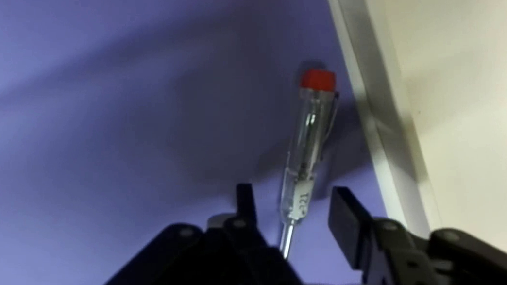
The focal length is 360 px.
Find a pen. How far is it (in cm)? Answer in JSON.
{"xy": [317, 87], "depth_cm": 16.4}
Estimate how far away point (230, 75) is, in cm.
16.1
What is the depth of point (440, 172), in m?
0.203
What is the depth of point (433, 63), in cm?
18.0
